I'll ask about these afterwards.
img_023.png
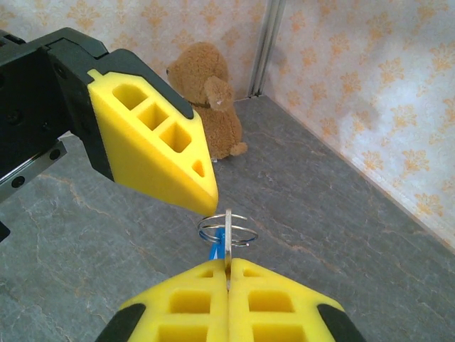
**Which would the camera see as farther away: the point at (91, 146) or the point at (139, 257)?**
the point at (139, 257)

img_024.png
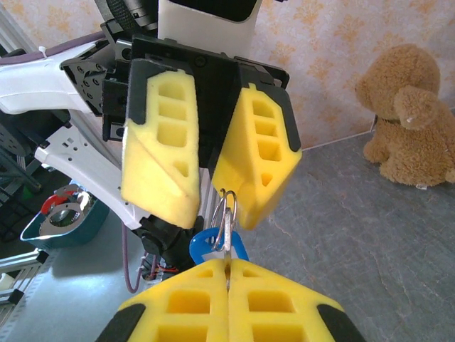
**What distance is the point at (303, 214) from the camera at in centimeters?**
around 54.2cm

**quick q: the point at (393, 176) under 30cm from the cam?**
no

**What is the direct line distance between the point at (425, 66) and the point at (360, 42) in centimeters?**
around 22.5cm

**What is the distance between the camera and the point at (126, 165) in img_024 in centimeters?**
around 9.9cm

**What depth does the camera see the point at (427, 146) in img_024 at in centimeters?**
around 43.7cm

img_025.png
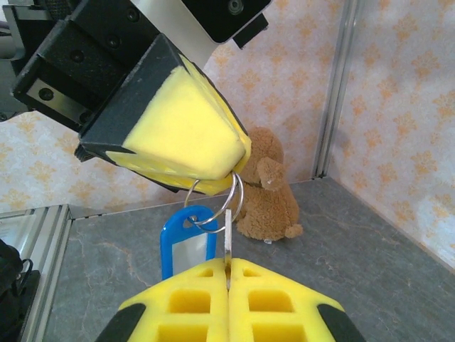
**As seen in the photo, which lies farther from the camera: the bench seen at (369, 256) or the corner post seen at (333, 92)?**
the corner post

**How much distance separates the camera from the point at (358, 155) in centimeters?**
around 74.9cm

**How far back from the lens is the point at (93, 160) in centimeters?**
around 66.0cm

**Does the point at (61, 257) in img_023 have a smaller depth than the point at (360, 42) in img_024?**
yes

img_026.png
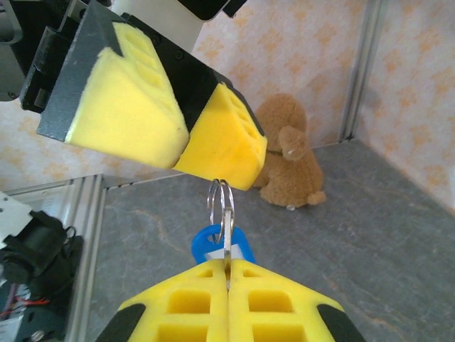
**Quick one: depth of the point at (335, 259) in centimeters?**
around 49.5cm

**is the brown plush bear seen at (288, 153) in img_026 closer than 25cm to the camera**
no

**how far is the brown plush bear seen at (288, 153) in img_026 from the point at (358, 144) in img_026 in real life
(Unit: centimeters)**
around 40.8cm

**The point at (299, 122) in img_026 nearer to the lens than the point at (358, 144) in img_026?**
yes

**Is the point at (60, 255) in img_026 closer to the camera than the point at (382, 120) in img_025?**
yes

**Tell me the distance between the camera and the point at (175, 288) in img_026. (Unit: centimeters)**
around 7.2cm

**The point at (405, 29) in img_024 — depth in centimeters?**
around 56.7cm

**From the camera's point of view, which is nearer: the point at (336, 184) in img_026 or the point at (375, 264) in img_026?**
the point at (375, 264) in img_026

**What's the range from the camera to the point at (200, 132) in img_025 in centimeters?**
around 9.4cm

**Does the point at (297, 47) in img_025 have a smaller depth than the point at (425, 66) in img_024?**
no

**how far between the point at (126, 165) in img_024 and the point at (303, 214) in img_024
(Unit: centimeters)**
around 48.6cm

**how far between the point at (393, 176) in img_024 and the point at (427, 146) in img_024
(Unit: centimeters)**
around 8.0cm

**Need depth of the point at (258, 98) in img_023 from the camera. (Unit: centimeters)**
around 85.2cm

